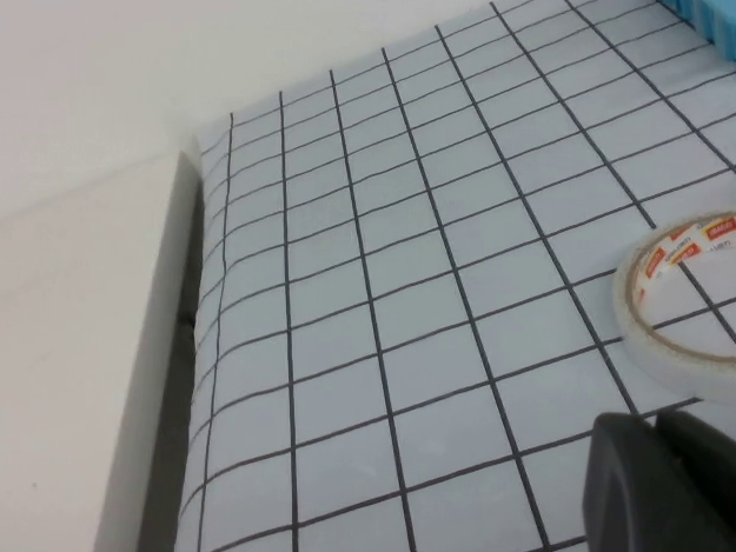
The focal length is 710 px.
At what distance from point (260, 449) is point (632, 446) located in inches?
9.60

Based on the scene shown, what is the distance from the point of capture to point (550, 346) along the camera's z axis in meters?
0.302

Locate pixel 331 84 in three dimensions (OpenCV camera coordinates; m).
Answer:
(-0.029, -0.151, 0.566)

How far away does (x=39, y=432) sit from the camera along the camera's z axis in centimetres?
39.2

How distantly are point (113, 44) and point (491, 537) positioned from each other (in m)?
0.463

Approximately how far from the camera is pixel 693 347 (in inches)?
10.89

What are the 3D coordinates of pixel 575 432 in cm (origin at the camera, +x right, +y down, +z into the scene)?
(7.7, 5.9, 26.8)

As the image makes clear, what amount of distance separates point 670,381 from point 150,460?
267 millimetres

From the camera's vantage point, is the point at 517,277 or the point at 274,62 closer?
the point at 517,277

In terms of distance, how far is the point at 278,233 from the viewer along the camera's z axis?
439 mm

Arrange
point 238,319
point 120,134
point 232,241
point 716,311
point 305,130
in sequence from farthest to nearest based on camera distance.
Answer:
point 120,134 → point 305,130 → point 232,241 → point 238,319 → point 716,311

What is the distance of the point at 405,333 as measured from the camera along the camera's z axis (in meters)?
0.337

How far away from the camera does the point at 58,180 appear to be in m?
0.613

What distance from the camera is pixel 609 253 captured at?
32.8cm

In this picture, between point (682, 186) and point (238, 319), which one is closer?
point (682, 186)

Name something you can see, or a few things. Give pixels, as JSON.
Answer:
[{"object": "tape ring", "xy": [635, 312]}]

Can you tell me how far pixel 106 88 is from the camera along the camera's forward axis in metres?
0.569

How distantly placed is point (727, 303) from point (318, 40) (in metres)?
0.383
